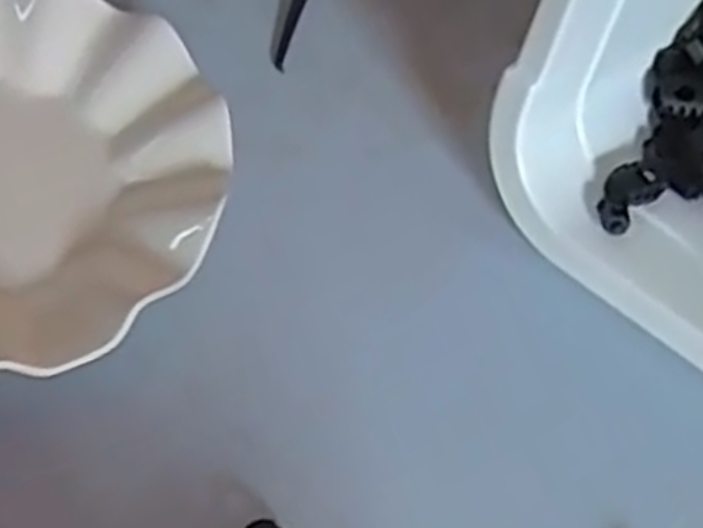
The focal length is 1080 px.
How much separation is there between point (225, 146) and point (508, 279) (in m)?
0.111

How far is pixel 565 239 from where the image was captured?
38.5 centimetres

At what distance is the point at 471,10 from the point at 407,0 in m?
0.031

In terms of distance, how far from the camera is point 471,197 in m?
0.401

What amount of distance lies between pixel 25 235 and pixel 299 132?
0.368 ft

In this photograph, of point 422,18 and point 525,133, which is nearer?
point 525,133

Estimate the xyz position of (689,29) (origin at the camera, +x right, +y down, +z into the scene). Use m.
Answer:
(0.127, -0.088, 0.426)

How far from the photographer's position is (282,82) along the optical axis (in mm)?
446

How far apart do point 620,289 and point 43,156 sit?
0.711 ft

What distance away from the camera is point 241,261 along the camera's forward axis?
0.365 m

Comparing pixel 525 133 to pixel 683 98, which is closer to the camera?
pixel 525 133

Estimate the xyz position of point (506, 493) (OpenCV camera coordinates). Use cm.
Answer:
(4.9, 7.3, 34.4)

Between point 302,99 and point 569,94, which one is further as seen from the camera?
point 302,99

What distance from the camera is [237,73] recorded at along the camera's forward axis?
448mm

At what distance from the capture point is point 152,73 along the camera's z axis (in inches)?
16.29

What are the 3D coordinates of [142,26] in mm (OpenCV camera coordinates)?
(-81, -92, 419)

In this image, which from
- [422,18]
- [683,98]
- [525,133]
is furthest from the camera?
[422,18]

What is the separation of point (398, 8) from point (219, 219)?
6.32 inches

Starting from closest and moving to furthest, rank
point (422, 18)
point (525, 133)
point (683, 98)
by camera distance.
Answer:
point (525, 133), point (683, 98), point (422, 18)

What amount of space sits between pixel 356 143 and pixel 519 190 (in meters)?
0.067

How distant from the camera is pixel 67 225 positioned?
0.387 meters

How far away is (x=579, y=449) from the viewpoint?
352mm

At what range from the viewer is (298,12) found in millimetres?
469
